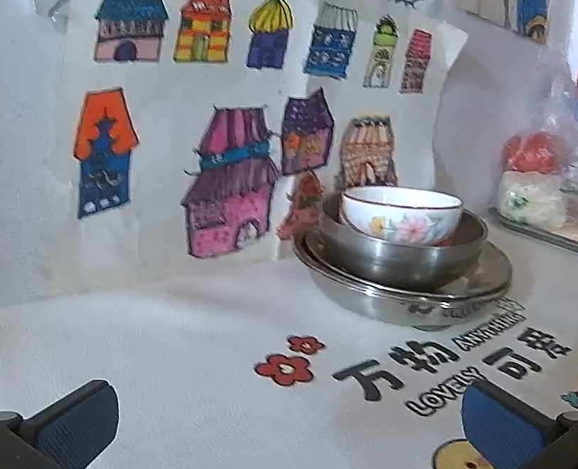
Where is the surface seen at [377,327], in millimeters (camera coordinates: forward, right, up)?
(341, 57, -60)

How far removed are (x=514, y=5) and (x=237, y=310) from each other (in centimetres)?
50.8

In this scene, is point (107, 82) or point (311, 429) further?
point (107, 82)

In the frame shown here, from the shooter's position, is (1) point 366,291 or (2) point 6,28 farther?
(1) point 366,291

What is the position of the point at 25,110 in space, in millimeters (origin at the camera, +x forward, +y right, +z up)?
(277, -152, 73)

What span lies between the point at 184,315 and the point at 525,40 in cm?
55.1

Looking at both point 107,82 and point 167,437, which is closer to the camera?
point 167,437

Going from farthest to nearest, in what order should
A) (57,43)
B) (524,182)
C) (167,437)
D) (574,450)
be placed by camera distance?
(524,182)
(57,43)
(167,437)
(574,450)

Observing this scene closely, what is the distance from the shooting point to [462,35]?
0.48m

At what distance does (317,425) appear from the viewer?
0.24 meters

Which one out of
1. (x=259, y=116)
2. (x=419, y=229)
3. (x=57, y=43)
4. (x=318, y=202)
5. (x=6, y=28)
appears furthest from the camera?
(x=318, y=202)

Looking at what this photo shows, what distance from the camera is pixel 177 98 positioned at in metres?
0.34

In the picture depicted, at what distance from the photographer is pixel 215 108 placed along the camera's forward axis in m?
0.36

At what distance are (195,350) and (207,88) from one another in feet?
0.57

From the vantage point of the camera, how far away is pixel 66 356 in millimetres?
265

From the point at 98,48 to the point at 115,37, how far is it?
1.3 cm

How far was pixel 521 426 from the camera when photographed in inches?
3.90

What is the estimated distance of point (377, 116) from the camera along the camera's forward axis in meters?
0.47

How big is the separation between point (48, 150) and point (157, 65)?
0.285 ft

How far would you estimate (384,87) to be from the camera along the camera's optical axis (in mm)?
467

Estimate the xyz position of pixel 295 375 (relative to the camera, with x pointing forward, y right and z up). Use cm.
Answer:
(28.0, 0.3, -7.6)

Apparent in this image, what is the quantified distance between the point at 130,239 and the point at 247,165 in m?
0.10

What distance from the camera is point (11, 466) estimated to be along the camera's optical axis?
0.226 feet
